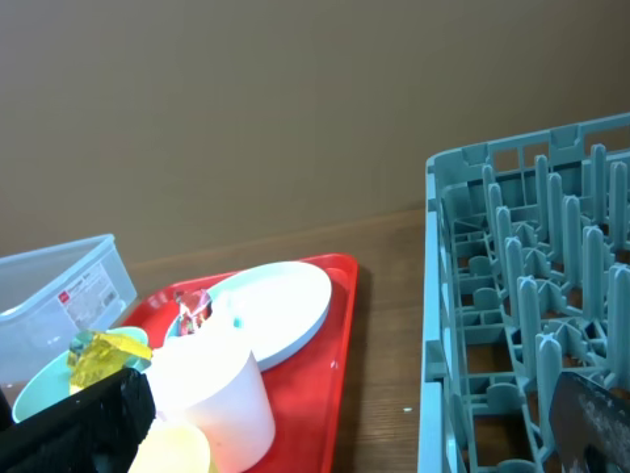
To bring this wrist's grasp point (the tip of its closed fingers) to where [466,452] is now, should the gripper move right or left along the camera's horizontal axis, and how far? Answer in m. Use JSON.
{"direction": "right", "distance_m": 0.083}

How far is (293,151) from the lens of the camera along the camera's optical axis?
24.34 inches

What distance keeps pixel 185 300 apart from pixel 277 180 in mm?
242

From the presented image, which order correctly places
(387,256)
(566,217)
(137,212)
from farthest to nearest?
1. (137,212)
2. (387,256)
3. (566,217)

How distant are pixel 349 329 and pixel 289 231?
31.2cm

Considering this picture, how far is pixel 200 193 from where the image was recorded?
68.1 centimetres

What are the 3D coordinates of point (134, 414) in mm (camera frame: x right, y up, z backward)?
(-38, -37, -92)

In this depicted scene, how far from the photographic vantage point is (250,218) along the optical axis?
684 millimetres

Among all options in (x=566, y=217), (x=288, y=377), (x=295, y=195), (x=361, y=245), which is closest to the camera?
(x=566, y=217)

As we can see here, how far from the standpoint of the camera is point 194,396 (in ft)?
0.87

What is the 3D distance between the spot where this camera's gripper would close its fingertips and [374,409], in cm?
24.8

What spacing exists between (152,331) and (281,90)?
351 millimetres

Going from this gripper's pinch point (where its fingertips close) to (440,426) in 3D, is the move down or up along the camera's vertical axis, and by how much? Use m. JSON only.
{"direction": "down", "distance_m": 0.043}

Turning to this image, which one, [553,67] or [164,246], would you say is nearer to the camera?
[553,67]

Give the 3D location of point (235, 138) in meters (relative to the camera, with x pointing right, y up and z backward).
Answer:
(-0.114, 0.142, -0.627)

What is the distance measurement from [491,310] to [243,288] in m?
0.30

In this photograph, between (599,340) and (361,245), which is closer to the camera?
(599,340)

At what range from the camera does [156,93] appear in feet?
2.03

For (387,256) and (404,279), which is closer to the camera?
(404,279)

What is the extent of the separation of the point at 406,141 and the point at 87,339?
1.432 feet

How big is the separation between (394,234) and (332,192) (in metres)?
0.12

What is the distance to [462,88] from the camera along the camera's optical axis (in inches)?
20.93

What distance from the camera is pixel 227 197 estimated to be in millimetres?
675

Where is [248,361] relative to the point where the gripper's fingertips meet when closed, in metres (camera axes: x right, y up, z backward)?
(-0.050, -0.048, -0.191)

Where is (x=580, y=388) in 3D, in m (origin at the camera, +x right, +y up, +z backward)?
(0.053, -0.030, -0.080)

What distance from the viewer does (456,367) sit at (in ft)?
0.81

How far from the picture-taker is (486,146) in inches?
18.32
